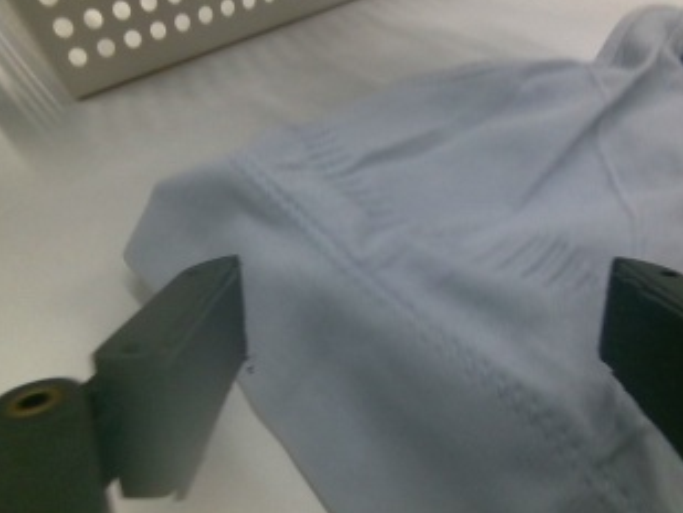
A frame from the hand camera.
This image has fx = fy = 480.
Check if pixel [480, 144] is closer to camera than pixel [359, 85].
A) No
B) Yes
B) Yes

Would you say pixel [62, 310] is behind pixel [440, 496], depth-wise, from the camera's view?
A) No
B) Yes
B) Yes

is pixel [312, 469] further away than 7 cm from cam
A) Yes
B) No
A) Yes

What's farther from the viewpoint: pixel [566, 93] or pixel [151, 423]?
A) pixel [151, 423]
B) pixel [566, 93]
B) pixel [566, 93]

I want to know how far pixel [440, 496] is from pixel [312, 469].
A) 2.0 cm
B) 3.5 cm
B) 3.5 cm

